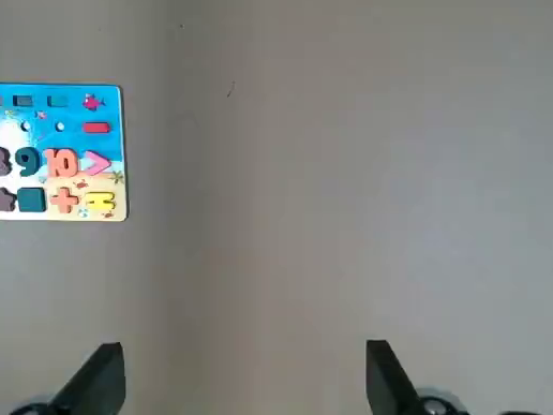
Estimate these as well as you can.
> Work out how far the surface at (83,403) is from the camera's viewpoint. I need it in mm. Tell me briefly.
Roughly 109 mm.
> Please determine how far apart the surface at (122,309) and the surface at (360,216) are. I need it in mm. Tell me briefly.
It comes to 359 mm.
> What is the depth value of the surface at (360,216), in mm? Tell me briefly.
I'd estimate 563 mm.
